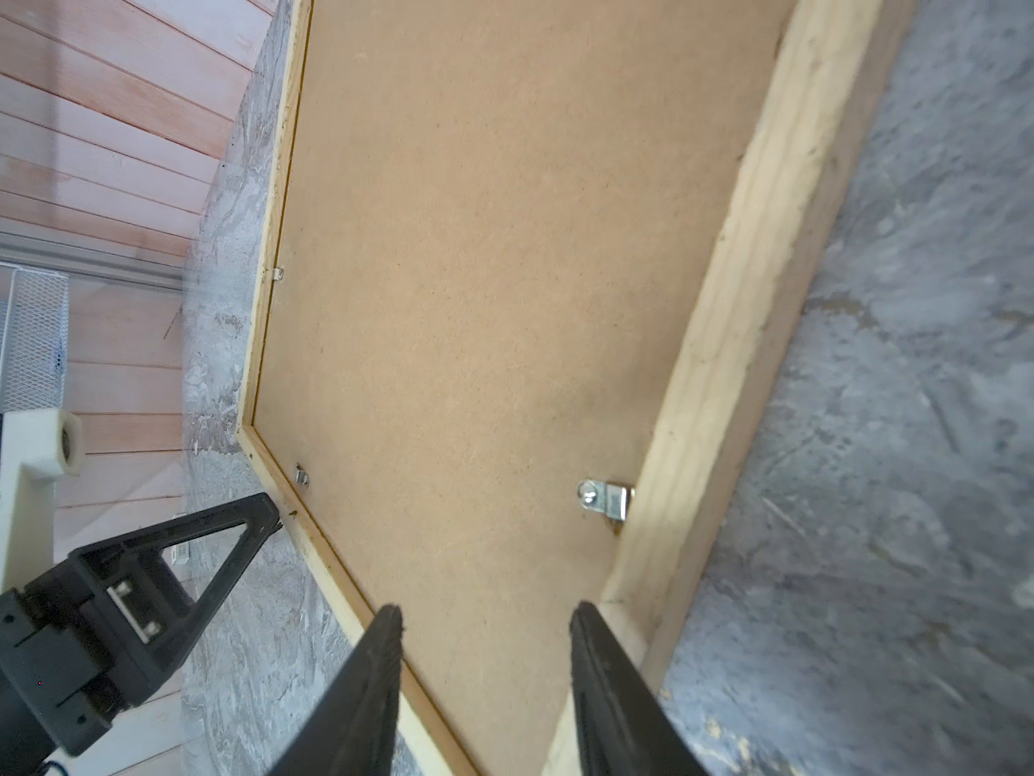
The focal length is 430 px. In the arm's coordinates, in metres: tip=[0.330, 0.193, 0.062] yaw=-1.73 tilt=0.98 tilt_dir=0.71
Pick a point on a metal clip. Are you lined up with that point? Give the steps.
Metal clip: pixel (602, 496)
Where the gripper would land if lowered vertically: (583, 585)
Gap right in the image ≈ 0.007 m
Gap up in the image ≈ 0.022 m
Image right, in the arm's axes = (cos(yaw), sin(yaw)) = (cos(-1.73), sin(-1.73)) = (-0.159, -0.987)
Image up, in the arm's axes = (-sin(yaw), cos(yaw)) = (0.987, -0.159)
Move = gap right · image right + gap up · image up = 0.007 · (-0.159, -0.987) + 0.022 · (0.987, -0.159) = (0.021, -0.010) m
New position = tip + move = (0.330, 0.193) + (0.021, -0.010) = (0.351, 0.183) m
Length of the move = √(0.021² + (-0.010)²) = 0.023 m
Lined up (within 0.02 m)? 0.023 ≥ 0.02, so no
